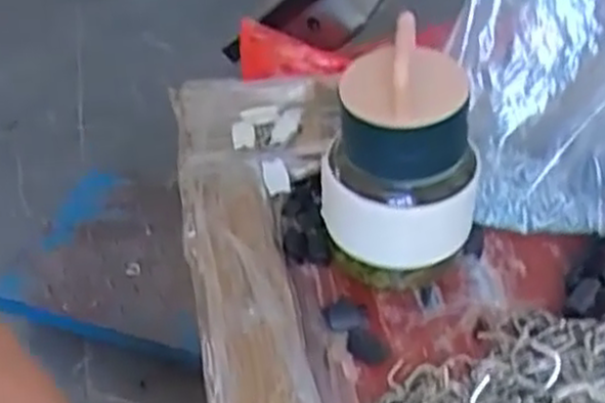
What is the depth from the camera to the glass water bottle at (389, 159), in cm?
39.8
